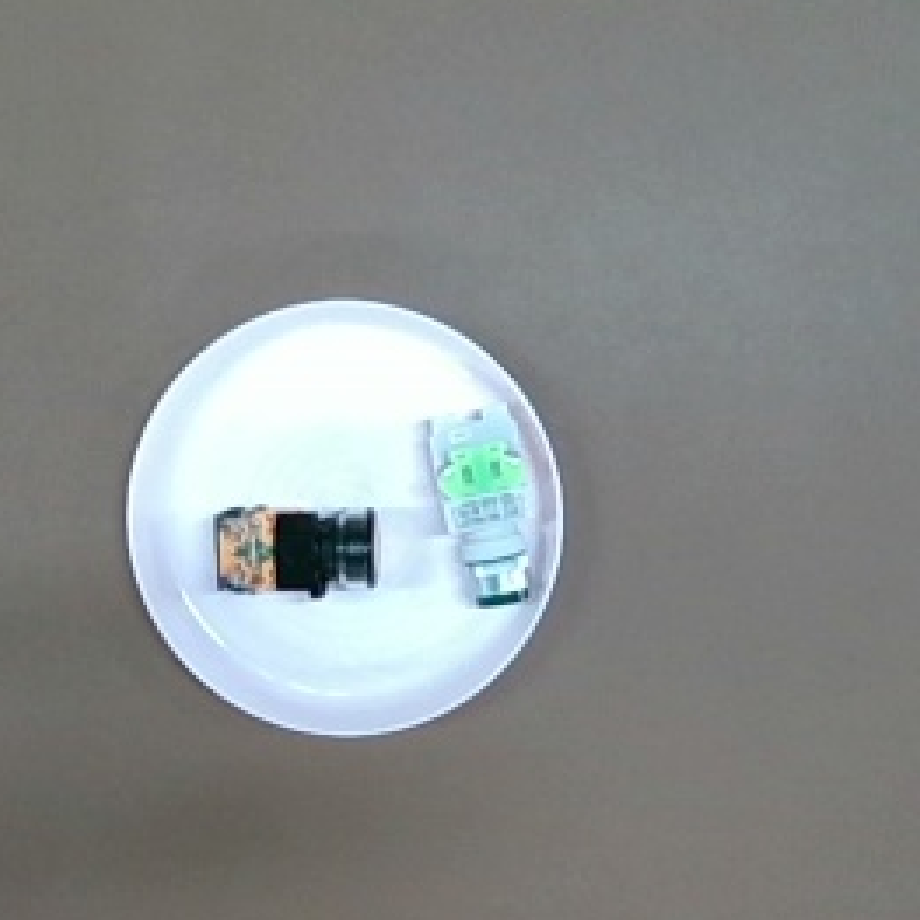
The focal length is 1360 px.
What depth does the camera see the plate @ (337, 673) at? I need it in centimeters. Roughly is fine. I'd estimate 60 cm.
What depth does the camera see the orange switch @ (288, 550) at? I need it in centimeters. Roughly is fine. I'd estimate 56 cm.
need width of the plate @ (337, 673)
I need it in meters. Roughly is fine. My estimate is 0.18 m.
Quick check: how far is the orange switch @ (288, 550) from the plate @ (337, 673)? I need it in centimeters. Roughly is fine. Roughly 7 cm.
